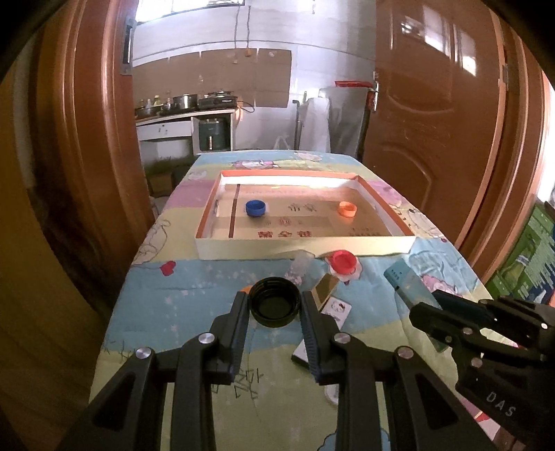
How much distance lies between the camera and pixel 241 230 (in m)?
0.297

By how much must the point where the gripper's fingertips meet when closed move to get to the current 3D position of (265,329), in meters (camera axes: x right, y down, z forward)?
(-0.008, 0.045, 0.055)

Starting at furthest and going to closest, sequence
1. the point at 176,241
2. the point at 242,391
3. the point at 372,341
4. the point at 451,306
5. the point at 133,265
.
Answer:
the point at 176,241
the point at 133,265
the point at 372,341
the point at 242,391
the point at 451,306

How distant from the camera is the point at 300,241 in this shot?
24.5 cm

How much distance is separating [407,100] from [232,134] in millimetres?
1310

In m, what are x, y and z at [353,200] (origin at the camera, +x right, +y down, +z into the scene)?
(0.152, -0.082, 0.389)

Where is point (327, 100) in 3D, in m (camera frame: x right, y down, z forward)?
(0.372, -1.002, 1.223)

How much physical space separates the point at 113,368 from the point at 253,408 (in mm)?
132

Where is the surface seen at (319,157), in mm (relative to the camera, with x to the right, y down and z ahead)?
(144, -275, 641)

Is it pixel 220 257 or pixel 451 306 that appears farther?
pixel 220 257

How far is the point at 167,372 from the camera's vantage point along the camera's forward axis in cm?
6.3

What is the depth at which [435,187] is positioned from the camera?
0.585 meters

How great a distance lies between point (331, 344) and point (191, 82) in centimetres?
234.1

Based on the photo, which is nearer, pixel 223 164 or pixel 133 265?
pixel 133 265

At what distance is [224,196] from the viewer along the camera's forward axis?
36.8cm

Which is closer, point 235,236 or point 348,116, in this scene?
point 235,236

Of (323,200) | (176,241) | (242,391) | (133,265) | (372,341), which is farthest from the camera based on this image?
(323,200)

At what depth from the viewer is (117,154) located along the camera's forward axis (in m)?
0.199

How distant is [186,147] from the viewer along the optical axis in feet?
5.680

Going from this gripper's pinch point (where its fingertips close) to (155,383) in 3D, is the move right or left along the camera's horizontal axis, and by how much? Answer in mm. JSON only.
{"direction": "left", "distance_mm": 44}

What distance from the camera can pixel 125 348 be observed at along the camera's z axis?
0.146 m

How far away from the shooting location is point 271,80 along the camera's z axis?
65.09 inches

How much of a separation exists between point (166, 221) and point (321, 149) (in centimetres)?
140.5

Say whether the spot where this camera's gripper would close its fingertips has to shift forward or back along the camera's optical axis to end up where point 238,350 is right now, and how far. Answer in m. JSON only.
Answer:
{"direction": "back", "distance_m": 0.051}

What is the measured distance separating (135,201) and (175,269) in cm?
12.7

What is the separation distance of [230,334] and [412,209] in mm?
472

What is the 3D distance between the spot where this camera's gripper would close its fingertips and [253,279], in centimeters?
10.5
